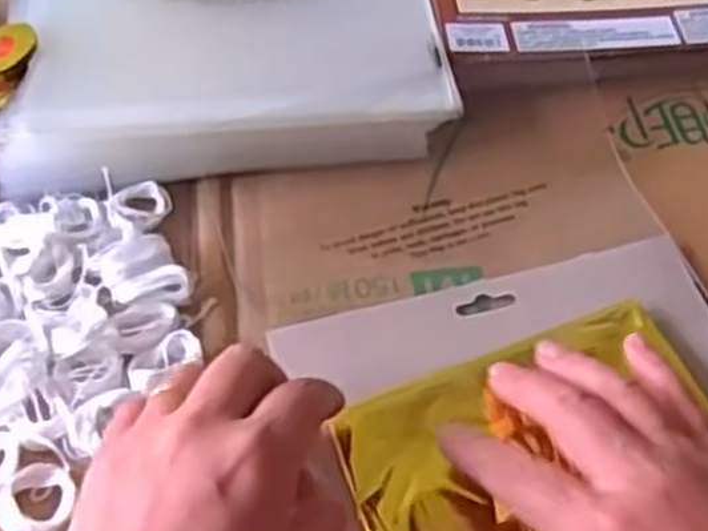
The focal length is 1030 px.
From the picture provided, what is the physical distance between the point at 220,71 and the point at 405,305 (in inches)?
6.48

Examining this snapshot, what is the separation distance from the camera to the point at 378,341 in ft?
1.496

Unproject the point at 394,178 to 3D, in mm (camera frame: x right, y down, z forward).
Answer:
(21, -43, 513)

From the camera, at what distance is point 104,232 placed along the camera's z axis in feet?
1.605

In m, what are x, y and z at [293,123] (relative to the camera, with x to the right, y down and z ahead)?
(-0.029, -0.070, 0.512)

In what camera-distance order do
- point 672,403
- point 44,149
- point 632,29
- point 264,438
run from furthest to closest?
1. point 632,29
2. point 44,149
3. point 672,403
4. point 264,438

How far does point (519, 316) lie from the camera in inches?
18.08

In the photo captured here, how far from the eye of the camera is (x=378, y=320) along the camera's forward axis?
0.460 meters

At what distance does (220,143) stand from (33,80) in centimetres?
10.0

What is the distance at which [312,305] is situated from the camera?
0.469 metres

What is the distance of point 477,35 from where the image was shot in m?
0.547

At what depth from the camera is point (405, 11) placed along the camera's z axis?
0.557 metres

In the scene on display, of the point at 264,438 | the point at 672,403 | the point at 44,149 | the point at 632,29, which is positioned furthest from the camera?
the point at 632,29

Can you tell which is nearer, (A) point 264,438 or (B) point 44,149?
(A) point 264,438

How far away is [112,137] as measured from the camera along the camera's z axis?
50.2 centimetres

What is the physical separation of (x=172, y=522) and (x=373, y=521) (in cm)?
9.5

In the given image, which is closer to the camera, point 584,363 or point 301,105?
point 584,363

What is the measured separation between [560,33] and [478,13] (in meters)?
0.047

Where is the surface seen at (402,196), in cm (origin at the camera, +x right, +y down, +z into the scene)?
(2.4, -3.4, 50.6)

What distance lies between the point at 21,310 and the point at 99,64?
0.461 feet

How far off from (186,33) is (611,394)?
308 millimetres

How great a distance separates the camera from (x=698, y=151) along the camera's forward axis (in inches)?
20.88
